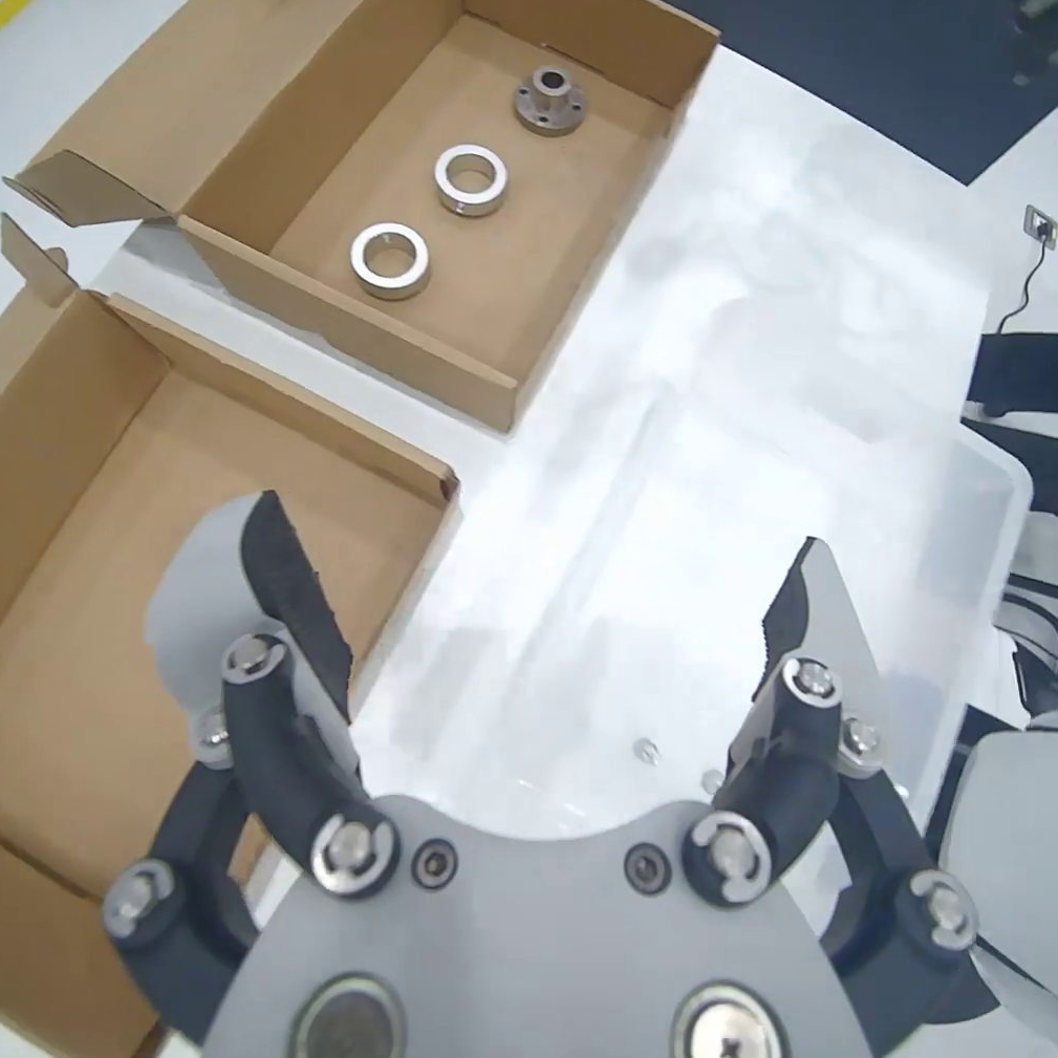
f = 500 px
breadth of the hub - 0.050 m.
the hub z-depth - 0.360 m.
